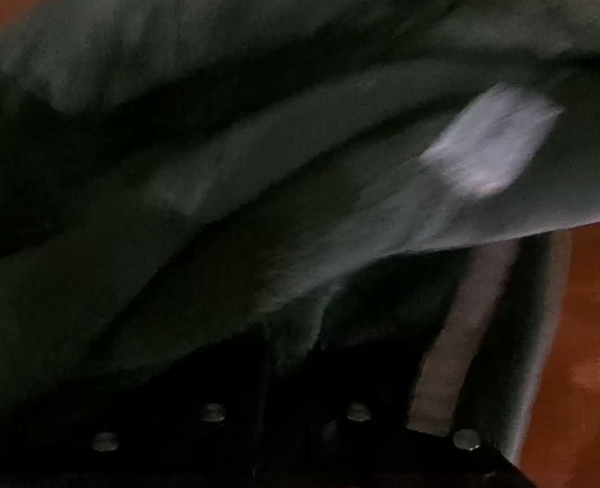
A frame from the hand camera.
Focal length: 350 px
> How far into the scene is pixel column 442, row 270, counting from the camera?
10.8 cm from the camera.
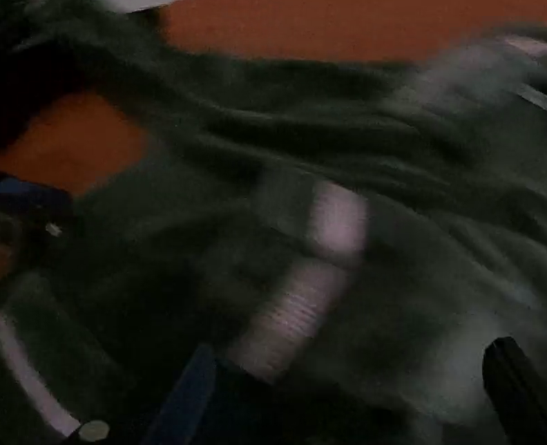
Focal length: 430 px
> How far into the scene is pixel column 458, row 175, counting from the camera?
28.2 cm from the camera.
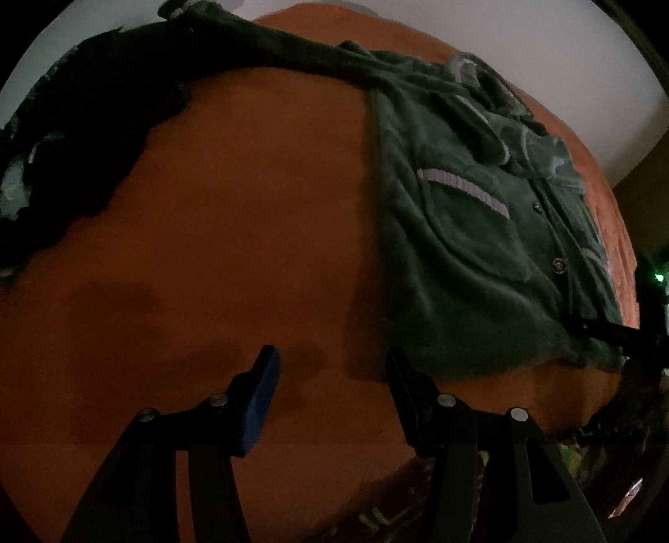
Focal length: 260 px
> How far into the scene is pixel column 352, row 86, counting from the camera?
30.7 cm from the camera.
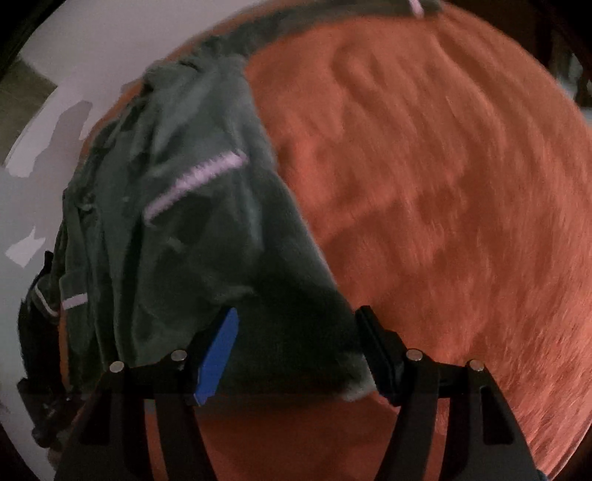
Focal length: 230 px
> How far into the scene is pixel column 420, row 266, counting from the camera?
11.5 cm from the camera.
